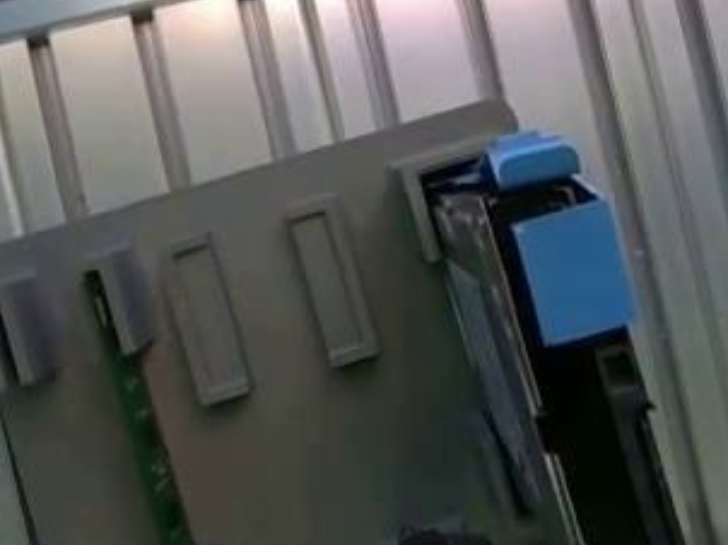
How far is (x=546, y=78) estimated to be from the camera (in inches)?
13.66

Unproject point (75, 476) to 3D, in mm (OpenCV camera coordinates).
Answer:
(-103, 72, 353)

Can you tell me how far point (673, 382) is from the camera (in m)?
0.357

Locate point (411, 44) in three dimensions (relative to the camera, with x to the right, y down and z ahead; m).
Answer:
(0.017, -0.084, 0.346)

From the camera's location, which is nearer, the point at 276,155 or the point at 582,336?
the point at 582,336

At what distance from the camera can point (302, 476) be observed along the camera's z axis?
1.148ft

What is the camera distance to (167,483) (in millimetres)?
342

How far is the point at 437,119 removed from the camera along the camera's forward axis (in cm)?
34.4

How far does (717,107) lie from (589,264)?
0.616 feet

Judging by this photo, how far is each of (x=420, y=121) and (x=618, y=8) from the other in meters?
0.086

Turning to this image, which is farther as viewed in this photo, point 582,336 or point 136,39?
point 136,39

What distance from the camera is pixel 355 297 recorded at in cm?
33.8

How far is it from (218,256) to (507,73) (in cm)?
12.5

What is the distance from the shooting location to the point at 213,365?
0.341 meters

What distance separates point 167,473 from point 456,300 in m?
0.118

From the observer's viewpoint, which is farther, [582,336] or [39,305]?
[39,305]

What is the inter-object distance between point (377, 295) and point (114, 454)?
0.110 meters

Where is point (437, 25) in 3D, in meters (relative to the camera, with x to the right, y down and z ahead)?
(0.027, -0.092, 0.345)

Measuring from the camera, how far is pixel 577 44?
347 millimetres

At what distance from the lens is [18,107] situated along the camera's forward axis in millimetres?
349

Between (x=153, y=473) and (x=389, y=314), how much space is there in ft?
0.318
